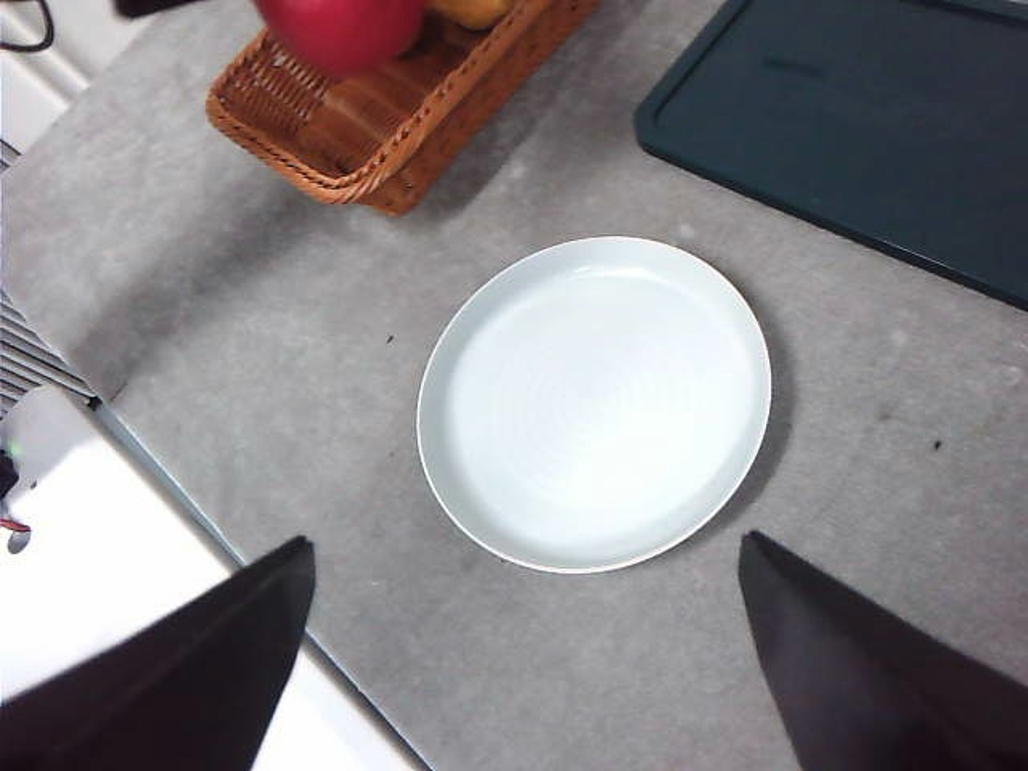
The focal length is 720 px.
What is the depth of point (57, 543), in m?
0.468
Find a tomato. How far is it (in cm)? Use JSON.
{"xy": [342, 28], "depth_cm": 32.1}
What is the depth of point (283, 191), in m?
0.543
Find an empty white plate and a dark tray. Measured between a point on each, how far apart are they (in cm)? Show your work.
Empty white plate: pixel (595, 403), depth ≈ 38.3 cm
Dark tray: pixel (868, 122), depth ≈ 39.5 cm
Difference in the image plane ≈ 21.3 cm
Depth difference = 39.5 - 38.3 = 1.2 cm
Distance = √(difference in the image plane² + depth difference²) = √(21.3² + 1.2²) = 21.3 cm
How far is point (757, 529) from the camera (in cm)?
33.3
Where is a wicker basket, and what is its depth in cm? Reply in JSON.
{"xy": [386, 111], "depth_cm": 52.5}
